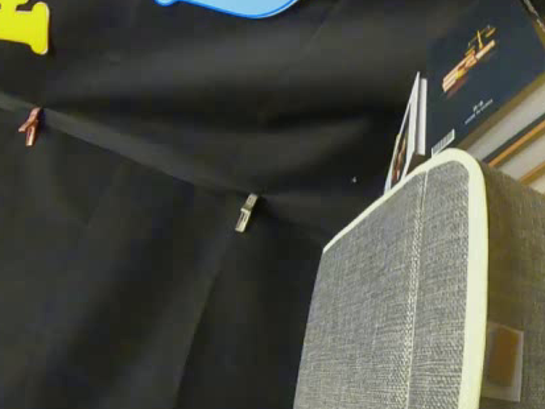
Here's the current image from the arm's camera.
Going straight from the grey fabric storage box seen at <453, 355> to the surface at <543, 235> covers 10.9 cm.
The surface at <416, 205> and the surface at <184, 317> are 89.9 cm apart.
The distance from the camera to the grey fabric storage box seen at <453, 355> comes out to 16.8 cm.
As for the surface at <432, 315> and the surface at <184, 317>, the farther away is the surface at <184, 317>.
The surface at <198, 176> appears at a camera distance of 123.1 cm.
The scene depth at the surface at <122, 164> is 122.3 cm.
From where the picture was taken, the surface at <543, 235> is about 21.6 cm away.
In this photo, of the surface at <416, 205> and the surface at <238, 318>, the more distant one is the surface at <238, 318>.
